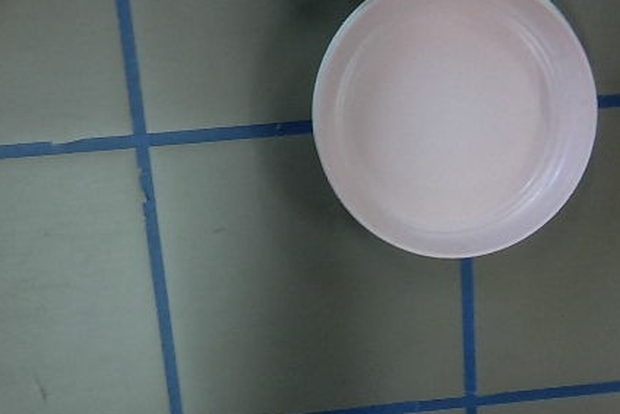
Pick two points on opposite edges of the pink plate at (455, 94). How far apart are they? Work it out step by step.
Actual size ~ 20.5 cm
Opposite edges: (327, 176), (582, 48)
Size in the image = sqrt((582 - 327)**2 + (176 - 48)**2) = 285 px
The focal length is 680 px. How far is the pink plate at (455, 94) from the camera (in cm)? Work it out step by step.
Distance = focal length * actual size / size in the image = 680 * 20.5 / 285 = 48.9 cm
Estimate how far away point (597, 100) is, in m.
0.516
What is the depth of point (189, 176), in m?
0.513
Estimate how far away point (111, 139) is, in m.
0.504
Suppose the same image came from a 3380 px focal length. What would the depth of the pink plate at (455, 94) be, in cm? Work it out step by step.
Distance = focal length * actual size / size in the image = 3380 * 20.5 / 285 = 243.1 cm
